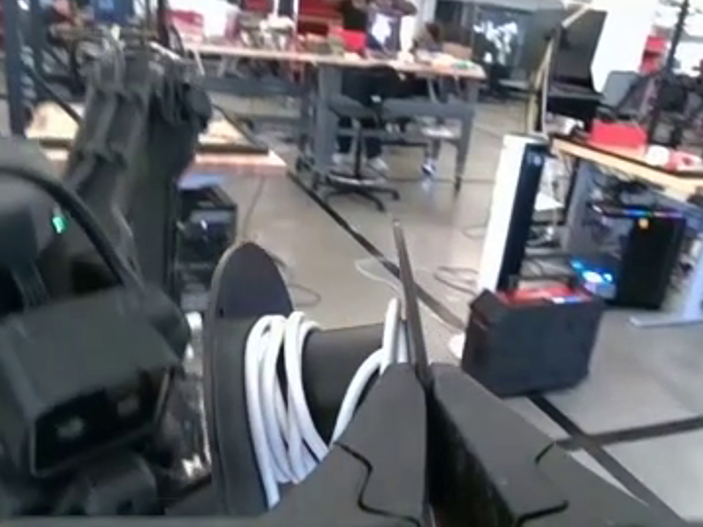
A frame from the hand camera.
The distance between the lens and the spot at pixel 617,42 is 416 centimetres.
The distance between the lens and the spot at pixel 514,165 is 250 centimetres.
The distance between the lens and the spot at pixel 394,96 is 513 centimetres.
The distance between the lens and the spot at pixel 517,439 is 7 centimetres.
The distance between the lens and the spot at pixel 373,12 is 517 centimetres.
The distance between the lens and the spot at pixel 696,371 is 280 centimetres.
